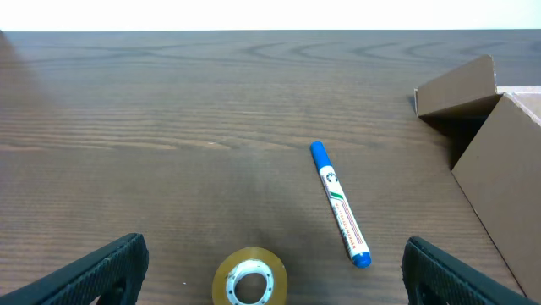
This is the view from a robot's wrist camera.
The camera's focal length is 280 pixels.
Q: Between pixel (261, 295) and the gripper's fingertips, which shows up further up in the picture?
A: The gripper's fingertips
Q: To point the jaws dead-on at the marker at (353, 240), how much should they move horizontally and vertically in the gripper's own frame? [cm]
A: Right: 6.9 cm, down: 9.4 cm
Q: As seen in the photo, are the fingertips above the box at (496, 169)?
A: No
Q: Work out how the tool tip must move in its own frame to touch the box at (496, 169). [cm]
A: Right: 19.5 cm, down: 4.4 cm, forward: 13.5 cm
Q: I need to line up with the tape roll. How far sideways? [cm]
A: Left: 1.7 cm
